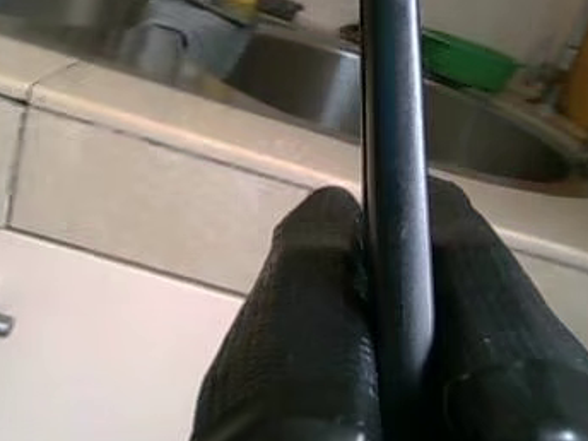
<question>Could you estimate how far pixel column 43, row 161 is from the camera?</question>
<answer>Pixel column 43, row 161 sits about 14.2 inches away.</answer>
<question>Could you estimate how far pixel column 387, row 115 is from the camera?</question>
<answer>Pixel column 387, row 115 sits about 2.7 inches away.</answer>
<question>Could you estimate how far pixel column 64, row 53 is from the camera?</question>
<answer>Pixel column 64, row 53 sits about 16.1 inches away.</answer>
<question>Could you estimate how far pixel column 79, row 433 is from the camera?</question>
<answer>Pixel column 79, row 433 sits about 17.3 inches away.</answer>
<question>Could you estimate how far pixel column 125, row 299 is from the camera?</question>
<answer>Pixel column 125, row 299 sits about 15.7 inches away.</answer>
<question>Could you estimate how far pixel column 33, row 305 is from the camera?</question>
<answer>Pixel column 33, row 305 sits about 15.8 inches away.</answer>
